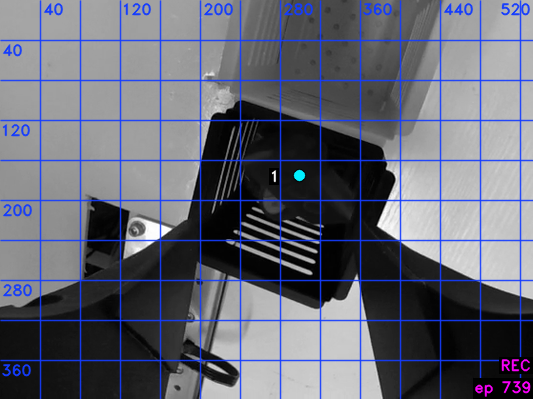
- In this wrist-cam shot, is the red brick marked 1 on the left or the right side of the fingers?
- Right!
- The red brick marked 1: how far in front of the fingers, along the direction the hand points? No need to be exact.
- 2 inches ahead.
